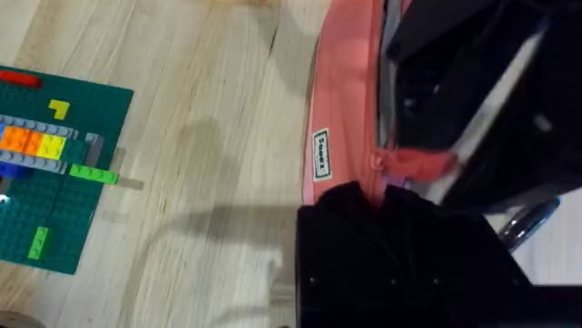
Prompt: Quick check: how far is point [85, 304] from point [417, 105]? (in centimeters) Digits only.
Response: 27.9

Prompt: Checking: how far is point [159, 179] from my camera right now? (in centimeters) Digits only.
Response: 28.0

Prompt: I'd like the distance from the camera to point [335, 27]. (in centimeters) Digits only.
Response: 21.4

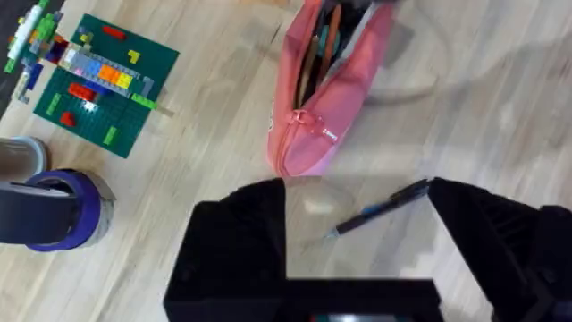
Prompt: Quick check: how far is point [358, 195] from point [315, 184]? (in centimeters) Digits only.
Response: 5.4

Prompt: Checking: how far is point [358, 195] from my camera right now? (in centimeters) Digits only.
Response: 39.0

Prompt: I'd like the distance from the camera to point [83, 80]. (in centimeters) Digits only.
Response: 43.4

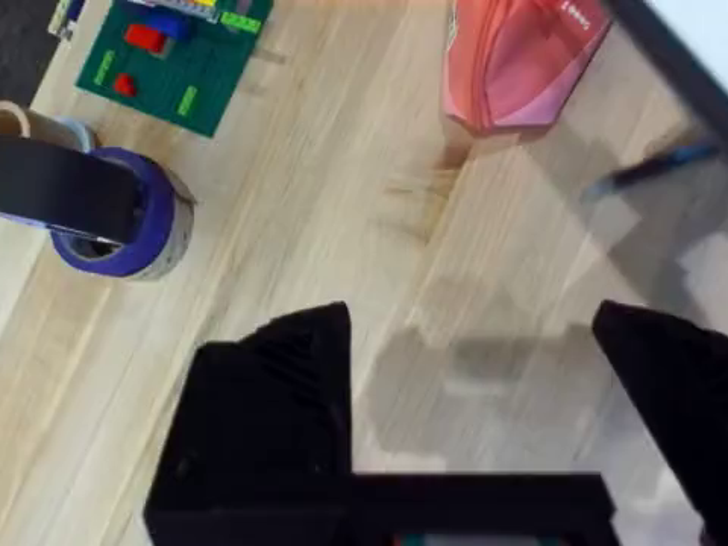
Prompt: Quick check: how far is point [88, 373] from point [352, 43]? (in centimeters) Digits only.
Response: 34.0

Prompt: Checking: how far is point [566, 138] from my camera right now? (in centimeters) Digits only.
Response: 37.0

Prompt: I'd like the distance from the camera to point [352, 43]. (in centimeters) Digits only.
Response: 42.7

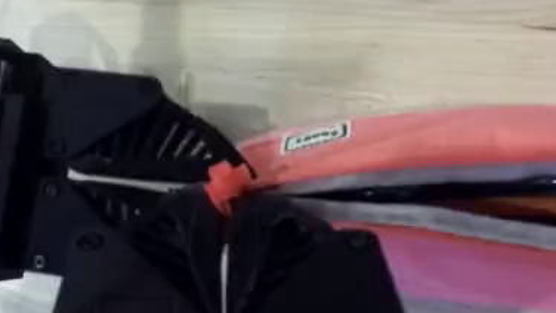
Prompt: Quick check: how far is point [382, 170] from point [355, 96]? (in centimeters) Digits only.
Response: 11.7

Prompt: Checking: how far is point [442, 157] from my camera right now? (in centimeters) Digits only.
Response: 22.1

Prompt: I'd like the distance from the camera to point [355, 96]. (in centimeters) Digits only.
Response: 33.3

